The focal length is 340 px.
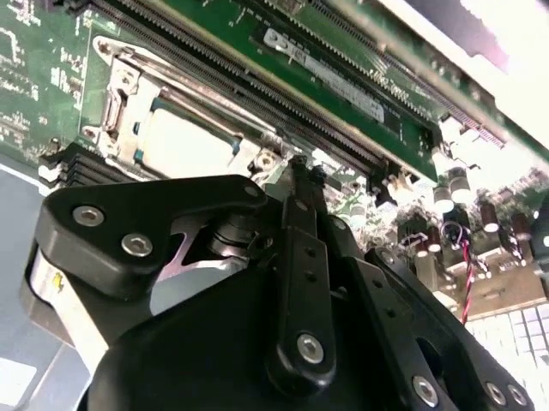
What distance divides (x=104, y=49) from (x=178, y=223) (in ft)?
0.312

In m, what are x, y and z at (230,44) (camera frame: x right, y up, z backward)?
(-0.012, 0.044, -0.092)

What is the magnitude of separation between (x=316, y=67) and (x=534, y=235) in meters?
0.132

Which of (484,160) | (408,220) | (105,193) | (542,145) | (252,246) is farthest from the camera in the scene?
(408,220)

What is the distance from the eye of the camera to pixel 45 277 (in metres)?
0.074

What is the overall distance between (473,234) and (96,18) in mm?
197

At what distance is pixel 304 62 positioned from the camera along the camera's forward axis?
0.106 m

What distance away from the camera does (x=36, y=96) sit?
0.546 feet

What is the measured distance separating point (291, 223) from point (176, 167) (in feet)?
0.299

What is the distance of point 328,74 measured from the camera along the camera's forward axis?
11.0cm

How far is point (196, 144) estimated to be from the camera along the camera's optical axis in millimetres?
157

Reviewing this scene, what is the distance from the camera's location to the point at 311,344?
2.49 inches

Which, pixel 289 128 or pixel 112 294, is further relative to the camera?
pixel 289 128

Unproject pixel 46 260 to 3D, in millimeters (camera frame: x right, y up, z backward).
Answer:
(-48, -12, -72)

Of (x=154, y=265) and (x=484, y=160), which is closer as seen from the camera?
(x=154, y=265)

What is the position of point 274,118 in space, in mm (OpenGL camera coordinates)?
(1, 36, -144)

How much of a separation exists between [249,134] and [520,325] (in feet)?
0.490

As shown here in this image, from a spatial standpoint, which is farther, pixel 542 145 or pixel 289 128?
pixel 289 128

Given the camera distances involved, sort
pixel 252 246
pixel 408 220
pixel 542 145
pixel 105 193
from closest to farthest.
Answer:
pixel 542 145 → pixel 105 193 → pixel 252 246 → pixel 408 220

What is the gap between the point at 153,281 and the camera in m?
0.073

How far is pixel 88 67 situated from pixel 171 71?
0.135ft

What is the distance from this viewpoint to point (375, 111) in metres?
0.114

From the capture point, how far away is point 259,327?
0.070 meters
